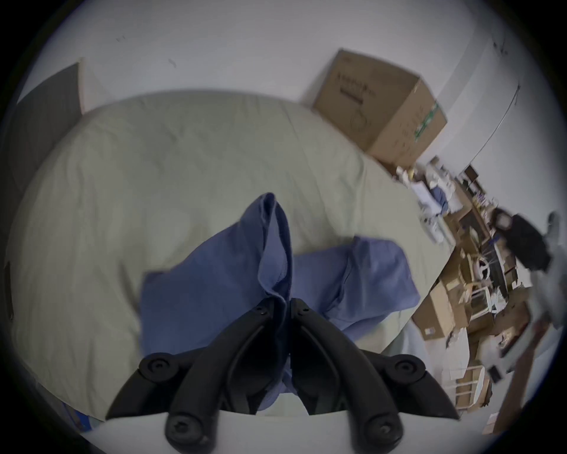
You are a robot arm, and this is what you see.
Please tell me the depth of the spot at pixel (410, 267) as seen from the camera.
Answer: 0.350 metres
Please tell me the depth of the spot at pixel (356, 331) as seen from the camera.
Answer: 0.205 metres
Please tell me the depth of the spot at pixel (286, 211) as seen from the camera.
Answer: 0.301 metres
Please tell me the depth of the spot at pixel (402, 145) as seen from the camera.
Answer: 0.684 metres
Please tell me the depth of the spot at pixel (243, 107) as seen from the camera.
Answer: 0.554 metres
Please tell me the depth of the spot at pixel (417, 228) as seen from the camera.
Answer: 0.488 metres
